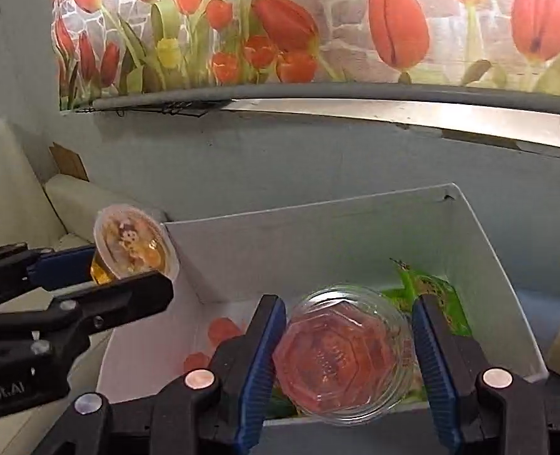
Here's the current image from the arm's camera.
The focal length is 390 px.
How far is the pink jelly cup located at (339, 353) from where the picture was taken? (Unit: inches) 4.2 in.
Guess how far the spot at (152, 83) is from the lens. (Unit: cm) 55.2 cm.
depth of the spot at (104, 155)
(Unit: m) 0.919 m.
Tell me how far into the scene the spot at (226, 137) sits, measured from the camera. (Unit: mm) 608 mm.
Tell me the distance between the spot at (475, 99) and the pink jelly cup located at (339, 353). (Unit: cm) 32.7 cm.
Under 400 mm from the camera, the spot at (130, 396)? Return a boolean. True
